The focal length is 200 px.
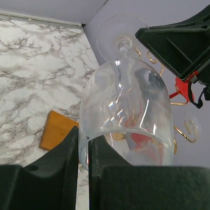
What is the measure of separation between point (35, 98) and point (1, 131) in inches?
5.79

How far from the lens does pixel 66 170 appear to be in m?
0.069

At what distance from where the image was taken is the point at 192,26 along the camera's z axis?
0.838 feet

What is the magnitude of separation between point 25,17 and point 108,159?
76.4 centimetres

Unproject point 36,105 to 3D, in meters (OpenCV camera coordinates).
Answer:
(-0.207, 0.001, 0.590)

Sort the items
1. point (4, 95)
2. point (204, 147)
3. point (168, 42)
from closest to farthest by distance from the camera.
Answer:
point (168, 42), point (4, 95), point (204, 147)

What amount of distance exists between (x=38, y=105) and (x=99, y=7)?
54.8cm

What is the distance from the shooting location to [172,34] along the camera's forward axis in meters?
0.246

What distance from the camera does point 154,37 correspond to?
0.243 m

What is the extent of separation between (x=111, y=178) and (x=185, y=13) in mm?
765

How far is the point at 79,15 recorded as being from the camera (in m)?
0.870

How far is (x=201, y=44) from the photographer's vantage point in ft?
0.836

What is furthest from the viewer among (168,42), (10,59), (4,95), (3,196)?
(10,59)

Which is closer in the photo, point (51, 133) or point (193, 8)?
point (51, 133)

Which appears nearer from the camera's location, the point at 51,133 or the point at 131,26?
the point at 131,26

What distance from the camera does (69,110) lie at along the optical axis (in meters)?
0.668

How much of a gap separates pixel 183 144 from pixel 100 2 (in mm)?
675

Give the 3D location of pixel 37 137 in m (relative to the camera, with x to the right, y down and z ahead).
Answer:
(-0.193, 0.091, 0.551)

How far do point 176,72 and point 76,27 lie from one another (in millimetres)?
723

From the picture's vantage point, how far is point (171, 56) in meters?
0.259

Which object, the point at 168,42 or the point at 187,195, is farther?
the point at 168,42

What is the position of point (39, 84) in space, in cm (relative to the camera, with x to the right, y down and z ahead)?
(-21.1, -6.7, 62.8)

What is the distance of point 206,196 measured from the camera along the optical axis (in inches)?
1.26
